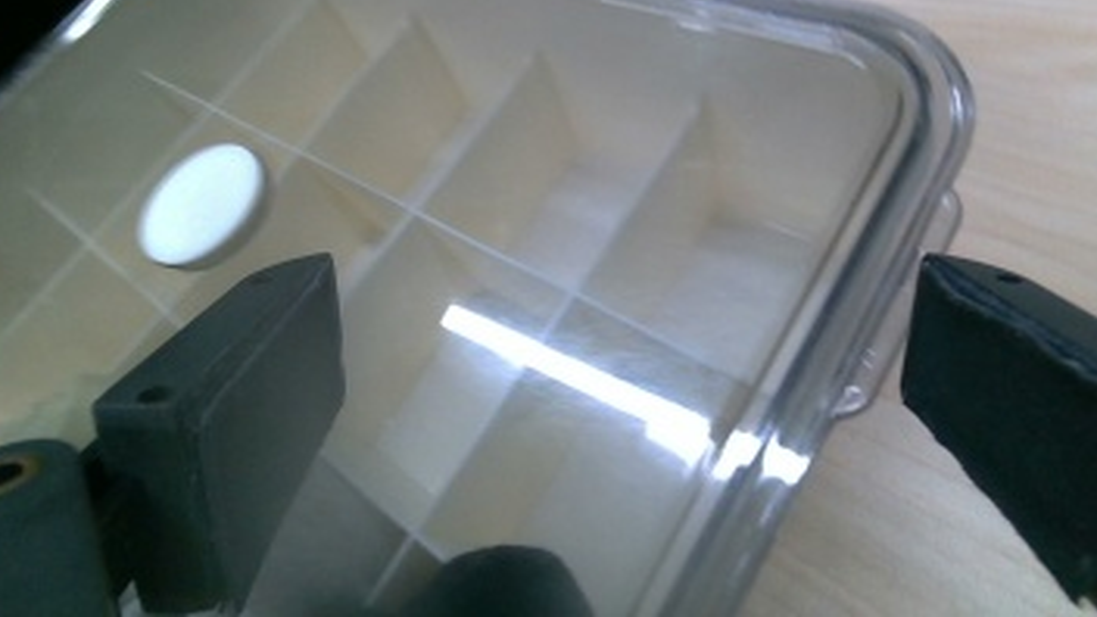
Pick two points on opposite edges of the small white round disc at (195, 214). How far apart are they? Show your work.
True size ~ 3.5 cm
Opposite edges: (145, 255), (259, 163)
Size in pixels = sqrt((259 - 145)**2 + (255 - 163)**2) = 146 px
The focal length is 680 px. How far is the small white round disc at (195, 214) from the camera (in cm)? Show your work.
Distance from the camera = focal length * true size / size in pixels = 680 * 3.5 / 146 = 16.3 cm
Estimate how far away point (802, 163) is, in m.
0.172
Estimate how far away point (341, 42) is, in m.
0.274
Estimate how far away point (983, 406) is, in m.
0.079
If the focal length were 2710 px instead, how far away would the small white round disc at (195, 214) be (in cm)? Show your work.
Distance from the camera = focal length * true size / size in pixels = 2710 * 3.5 / 146 = 65.0 cm
